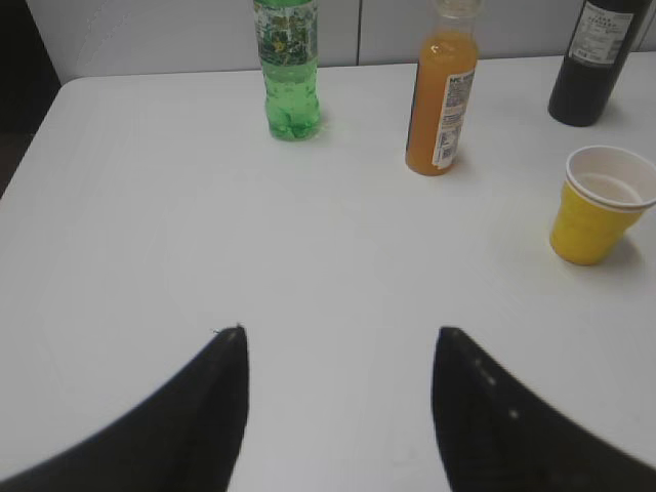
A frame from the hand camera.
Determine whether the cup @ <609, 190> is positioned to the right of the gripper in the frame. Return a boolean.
True
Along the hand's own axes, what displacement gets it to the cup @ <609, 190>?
Right 22.1 centimetres, then down 4.1 centimetres, then forward 29.7 centimetres
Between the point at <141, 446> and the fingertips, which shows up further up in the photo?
The fingertips
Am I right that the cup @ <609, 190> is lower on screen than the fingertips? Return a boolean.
False
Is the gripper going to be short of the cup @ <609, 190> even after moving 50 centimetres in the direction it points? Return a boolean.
False
